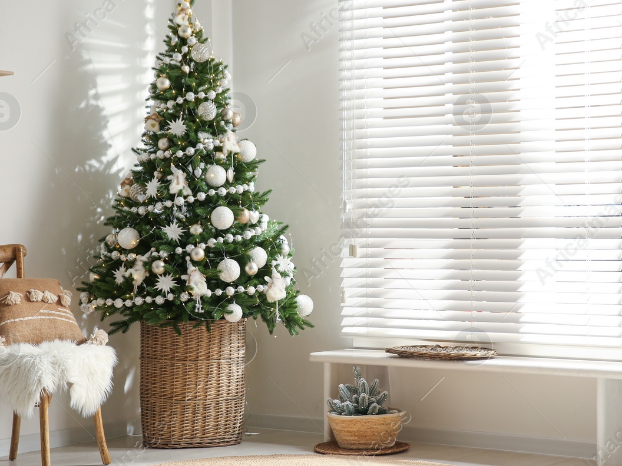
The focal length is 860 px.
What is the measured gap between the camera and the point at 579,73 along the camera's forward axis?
379 centimetres

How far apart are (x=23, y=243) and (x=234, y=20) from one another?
1743 millimetres

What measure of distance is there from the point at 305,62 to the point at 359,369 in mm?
1666

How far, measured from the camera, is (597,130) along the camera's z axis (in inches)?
148

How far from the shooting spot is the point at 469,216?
4075mm

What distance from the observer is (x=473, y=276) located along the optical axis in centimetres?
405

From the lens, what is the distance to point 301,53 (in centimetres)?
465

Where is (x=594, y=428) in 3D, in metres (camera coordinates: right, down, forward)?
(1.26, 0.87, 3.76)

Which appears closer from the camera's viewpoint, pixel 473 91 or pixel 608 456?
pixel 608 456

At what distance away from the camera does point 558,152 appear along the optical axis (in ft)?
12.7

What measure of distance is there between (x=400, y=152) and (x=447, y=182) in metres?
0.30

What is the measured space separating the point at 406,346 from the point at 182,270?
3.70 feet

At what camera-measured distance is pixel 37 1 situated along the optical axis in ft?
13.7

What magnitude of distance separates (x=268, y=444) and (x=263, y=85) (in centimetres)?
194

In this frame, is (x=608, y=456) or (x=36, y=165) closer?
(x=608, y=456)

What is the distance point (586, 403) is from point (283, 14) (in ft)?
8.46

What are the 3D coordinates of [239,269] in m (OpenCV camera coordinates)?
(-0.33, 0.17, 3.99)

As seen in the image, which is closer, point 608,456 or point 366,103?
point 608,456

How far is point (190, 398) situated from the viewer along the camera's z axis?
4124mm

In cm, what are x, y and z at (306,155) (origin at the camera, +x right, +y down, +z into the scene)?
(-2, -42, 463)

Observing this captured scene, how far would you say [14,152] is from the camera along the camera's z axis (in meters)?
4.06
